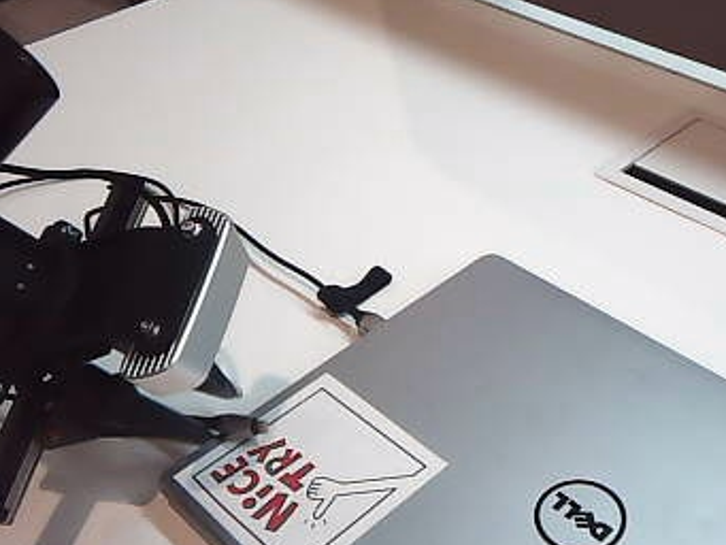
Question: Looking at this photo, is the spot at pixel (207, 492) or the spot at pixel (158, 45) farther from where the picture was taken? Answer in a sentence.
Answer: Looking at the spot at pixel (207, 492) and the spot at pixel (158, 45), the one further back is the spot at pixel (158, 45).

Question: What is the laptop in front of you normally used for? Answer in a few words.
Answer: Computing tasks like work and browsing

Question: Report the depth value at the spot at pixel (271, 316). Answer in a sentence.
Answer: Relative to the camera, the spot at pixel (271, 316) sits at a depth of 575 mm.

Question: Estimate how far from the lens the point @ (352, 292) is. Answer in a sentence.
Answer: The z-distance from the camera to the point @ (352, 292) is 573 mm.

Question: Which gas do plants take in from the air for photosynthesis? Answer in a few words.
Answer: Carbon dioxide

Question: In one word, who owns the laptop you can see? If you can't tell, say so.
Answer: Unknown

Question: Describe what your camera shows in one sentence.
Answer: A closed grey Dell laptop with a "NICE TRY" sticker rests on a white table, next to black and silver equipment with black cables.

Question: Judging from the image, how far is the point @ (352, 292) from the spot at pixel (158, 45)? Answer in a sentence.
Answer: The distance of the point @ (352, 292) from the spot at pixel (158, 45) is about 402 mm.

